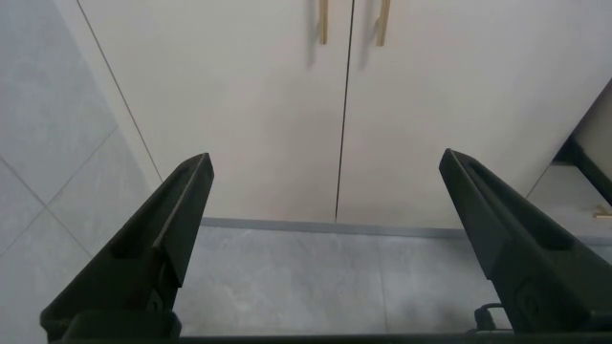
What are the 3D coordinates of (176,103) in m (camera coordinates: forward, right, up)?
(0.547, -0.222, 0.123)

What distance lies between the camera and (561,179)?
23.73 inches

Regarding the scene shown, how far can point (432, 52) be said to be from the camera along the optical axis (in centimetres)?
45.4

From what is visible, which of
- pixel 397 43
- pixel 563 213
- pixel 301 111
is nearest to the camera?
pixel 397 43

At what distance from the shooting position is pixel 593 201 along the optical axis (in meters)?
0.636

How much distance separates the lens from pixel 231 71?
0.496 m

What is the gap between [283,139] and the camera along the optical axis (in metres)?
0.589

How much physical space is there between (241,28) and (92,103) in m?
0.295

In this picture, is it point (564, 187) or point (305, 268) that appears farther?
point (305, 268)

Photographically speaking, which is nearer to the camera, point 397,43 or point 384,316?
point 397,43

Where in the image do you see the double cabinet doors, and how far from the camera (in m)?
(345, 96), 0.517 m

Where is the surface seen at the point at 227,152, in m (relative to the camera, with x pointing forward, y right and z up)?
(0.619, -0.150, 0.042)

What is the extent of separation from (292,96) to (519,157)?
0.444 m

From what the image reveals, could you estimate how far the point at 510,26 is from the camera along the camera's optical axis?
0.422 meters

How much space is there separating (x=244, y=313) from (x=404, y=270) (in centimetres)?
40.7

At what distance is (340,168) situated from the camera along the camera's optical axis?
2.074 ft

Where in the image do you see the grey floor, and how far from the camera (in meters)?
(316,286), 0.755 meters

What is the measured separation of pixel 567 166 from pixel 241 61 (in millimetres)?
629

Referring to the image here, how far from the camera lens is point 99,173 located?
21.80 inches
